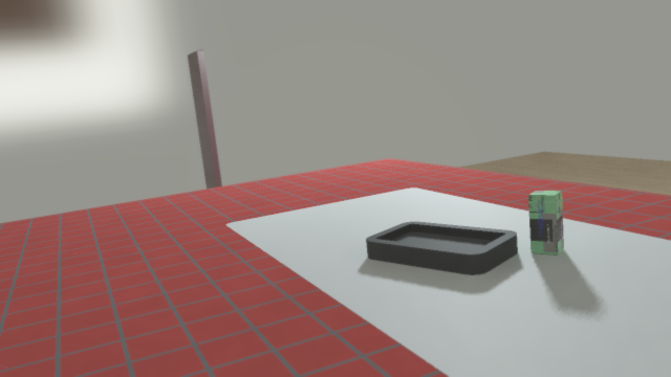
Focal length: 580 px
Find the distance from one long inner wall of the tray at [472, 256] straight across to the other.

~0.057 meters.

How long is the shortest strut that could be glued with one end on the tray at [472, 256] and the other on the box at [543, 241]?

~0.011 meters.

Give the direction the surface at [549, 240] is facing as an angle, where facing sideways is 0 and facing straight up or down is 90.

~0°.

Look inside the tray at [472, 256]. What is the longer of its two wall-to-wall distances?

~0.101 meters.

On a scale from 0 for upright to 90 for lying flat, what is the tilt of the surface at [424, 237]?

~88°.

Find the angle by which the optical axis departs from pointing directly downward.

~80°.

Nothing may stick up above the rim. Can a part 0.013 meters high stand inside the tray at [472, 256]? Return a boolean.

False

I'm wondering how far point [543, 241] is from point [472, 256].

~0.074 meters.

